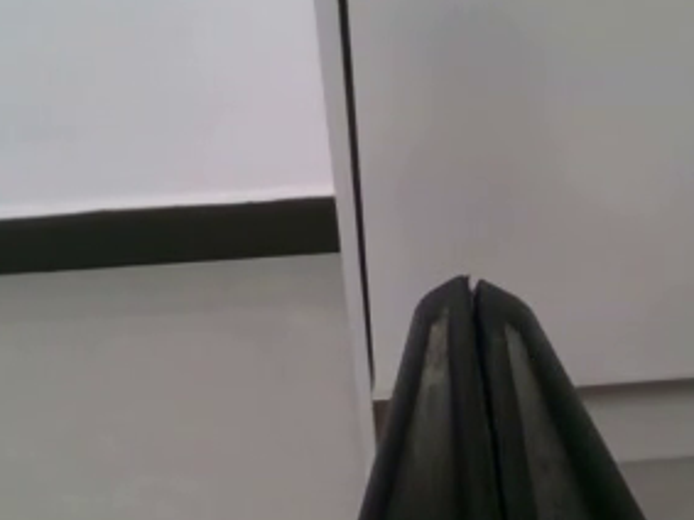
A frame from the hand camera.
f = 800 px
Operator: How far off is the spot at pixel (570, 104) from whoever took this picture? Give it in cm. Number only.
Robot: 32.6
Operator: Give me the range from the camera to the closed door at (609, 111). Give it in cm. Number only.
Robot: 33.0
Operator: Taking depth into account, what's the distance between the spot at pixel (278, 374) and the closed door at (609, 111)? Give it in cm. Number only.
Robot: 36.2
Operator: depth of the spot at pixel (602, 261)
Give it in cm. Number only.
Robot: 39.5
Operator: What's the depth of the spot at pixel (324, 450) in this frame? Give it in cm. Number only.
Robot: 57.4
Operator: whats closer to the camera the spot at pixel (594, 251) or the spot at pixel (278, 374)
Robot: spot at pixel (594, 251)
